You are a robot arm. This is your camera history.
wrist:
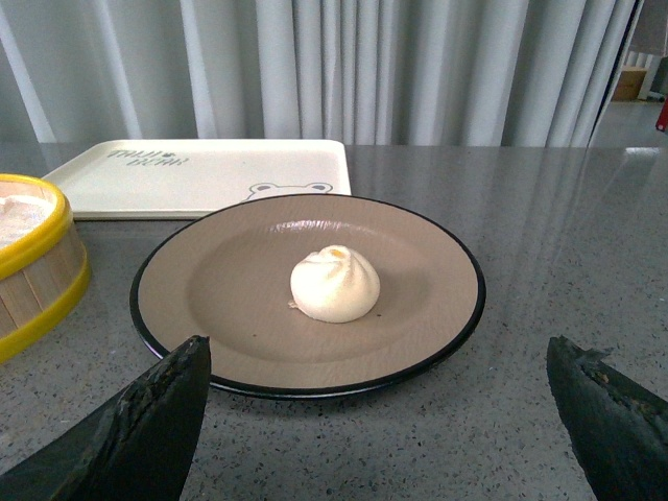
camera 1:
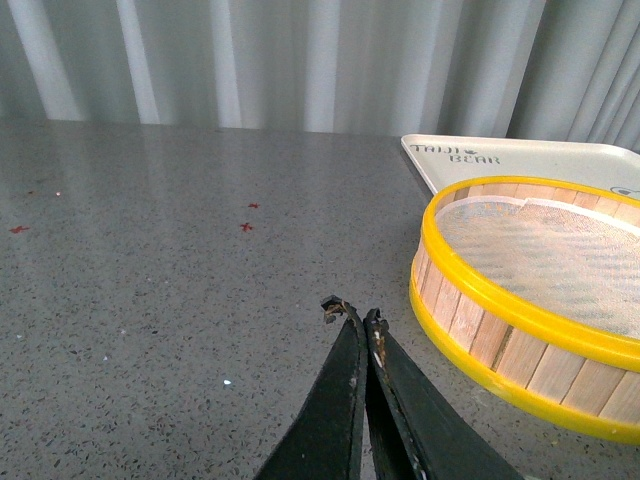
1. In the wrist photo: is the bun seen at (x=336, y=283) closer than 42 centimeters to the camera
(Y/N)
Y.
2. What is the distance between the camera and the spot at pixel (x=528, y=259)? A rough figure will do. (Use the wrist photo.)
38 centimeters.
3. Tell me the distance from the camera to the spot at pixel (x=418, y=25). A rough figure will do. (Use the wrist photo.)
62 centimeters.
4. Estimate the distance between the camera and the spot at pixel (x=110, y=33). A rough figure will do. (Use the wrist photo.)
60 centimeters.
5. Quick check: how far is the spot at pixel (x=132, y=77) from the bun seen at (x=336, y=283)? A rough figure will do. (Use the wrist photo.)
58 centimeters.
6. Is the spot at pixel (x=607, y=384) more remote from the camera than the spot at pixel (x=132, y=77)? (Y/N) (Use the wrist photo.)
N.
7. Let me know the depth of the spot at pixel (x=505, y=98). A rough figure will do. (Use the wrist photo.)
67 centimeters.
